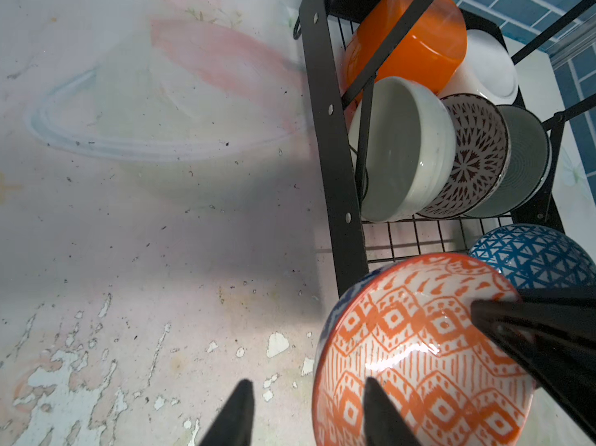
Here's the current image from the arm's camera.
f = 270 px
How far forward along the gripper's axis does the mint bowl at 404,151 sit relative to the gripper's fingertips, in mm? 147 mm
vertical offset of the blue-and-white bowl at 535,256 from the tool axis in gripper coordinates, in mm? down: 55 mm
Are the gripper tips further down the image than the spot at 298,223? yes
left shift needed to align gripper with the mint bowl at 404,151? no
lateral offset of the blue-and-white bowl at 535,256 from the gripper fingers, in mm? right: 221 mm
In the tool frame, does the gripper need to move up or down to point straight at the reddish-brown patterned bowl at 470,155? up
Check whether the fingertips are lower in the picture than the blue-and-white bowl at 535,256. yes
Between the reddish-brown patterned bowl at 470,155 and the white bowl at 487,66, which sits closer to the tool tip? the reddish-brown patterned bowl
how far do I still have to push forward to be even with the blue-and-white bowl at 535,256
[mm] 161 mm
